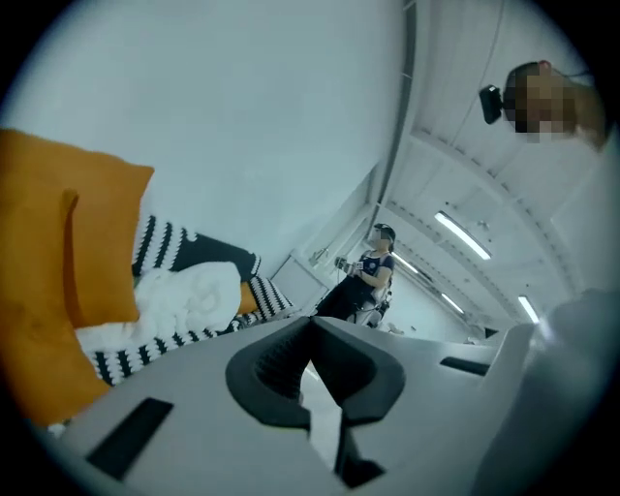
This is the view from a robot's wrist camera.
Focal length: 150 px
### Find the distance between the point at (277, 263) and the camera. Measure in mm. A rough figure will do. Digits only.
1365

### Work out whether the point at (275, 132) or the point at (296, 219) is the more distant one.
point at (296, 219)

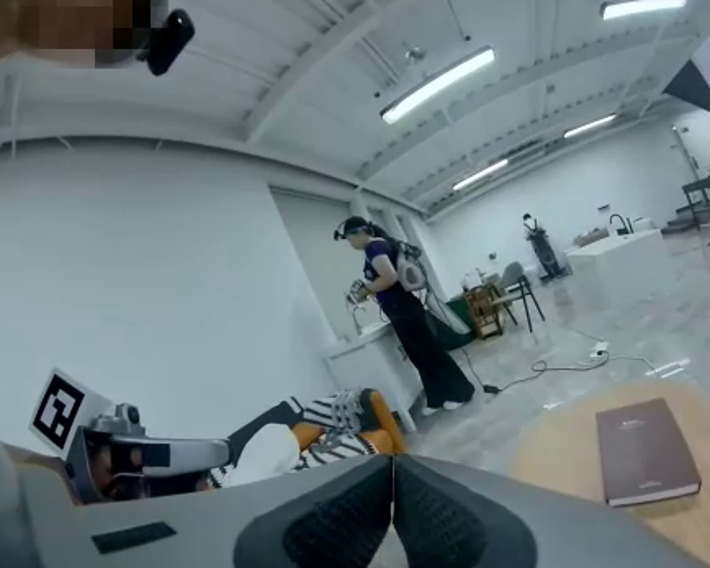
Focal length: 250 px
### Find the distance between the point at (548, 184) and the camera. Measure in mm. A rough figure will do. Digits only.
4113

### Work out whether the point at (516, 472) or the point at (360, 369) is the more distant one.
point at (360, 369)

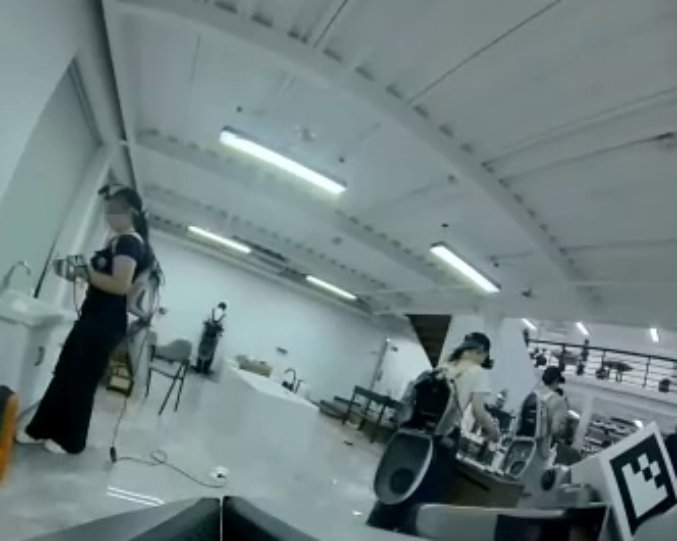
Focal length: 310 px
### Find the distance between the point at (198, 488) and the camera. Measure in mm. A rough figure will do. Digits only.
1501

### Work out whether the point at (200, 178) or the point at (343, 286) is the more distant one.
point at (343, 286)

